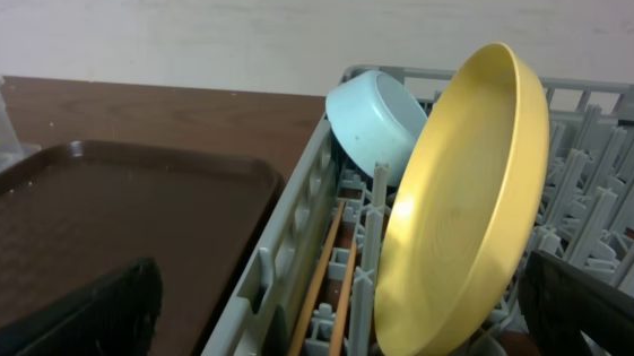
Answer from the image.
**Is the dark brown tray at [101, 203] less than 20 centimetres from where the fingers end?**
no

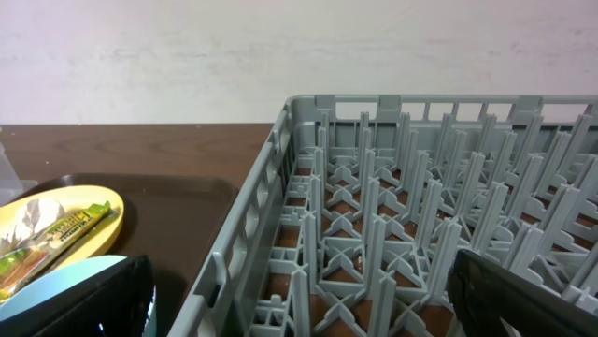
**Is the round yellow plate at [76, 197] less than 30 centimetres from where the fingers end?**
no

